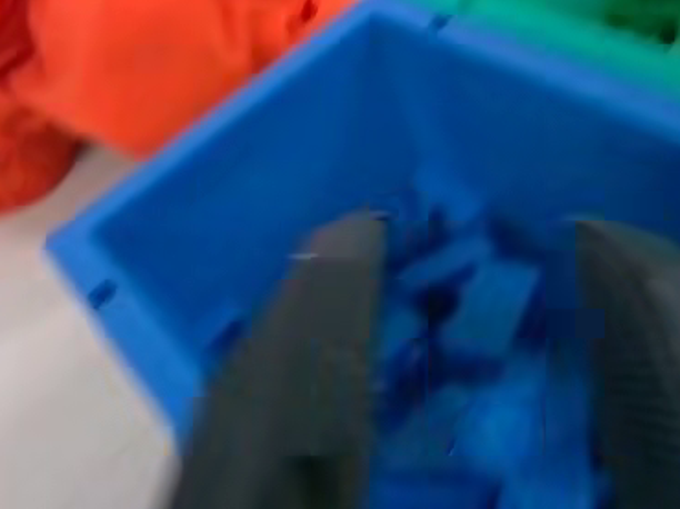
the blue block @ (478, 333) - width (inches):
0.7
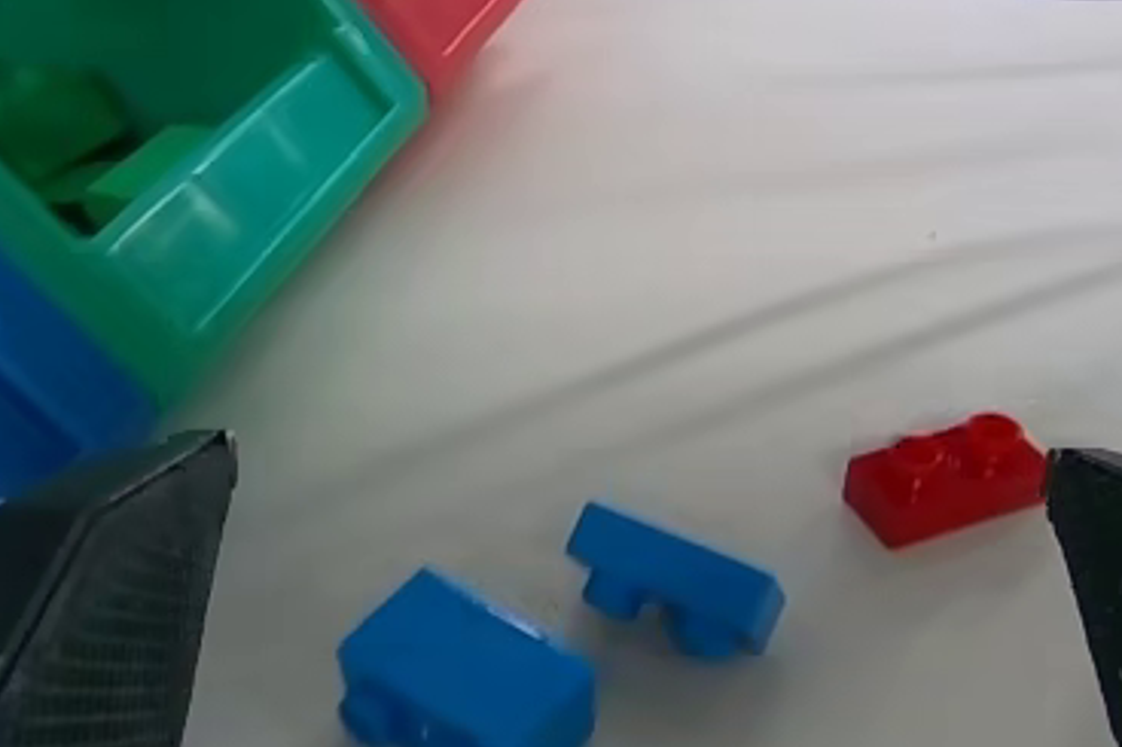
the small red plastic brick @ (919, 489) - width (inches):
0.7
